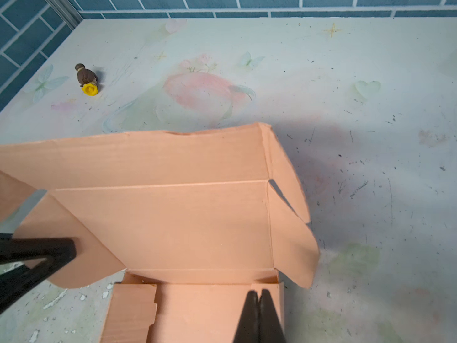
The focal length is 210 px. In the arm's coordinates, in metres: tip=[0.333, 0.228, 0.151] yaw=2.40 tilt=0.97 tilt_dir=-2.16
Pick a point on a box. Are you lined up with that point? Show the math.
Box: pixel (186, 209)
Going straight down, the gripper lands at: (282, 301)
Gap right in the image ≈ -0.046 m
Gap up in the image ≈ 0.047 m
Image right, in the arm's axes = (cos(yaw), sin(yaw)) = (cos(2.40), sin(2.40)) = (-0.737, 0.675)
Image up, in the arm's axes = (-sin(yaw), cos(yaw)) = (-0.675, -0.737)
Move = gap right × image right + gap up × image up = -0.046 × (-0.737, 0.675) + 0.047 × (-0.675, -0.737) = (0.002, -0.066) m
Target = tip + move = (0.333, 0.228) + (0.002, -0.066) = (0.335, 0.162) m
Distance to move = √(0.002² + (-0.066)²) = 0.066 m
Lined up (within 0.02 m)? 0.066 ≥ 0.02, so no
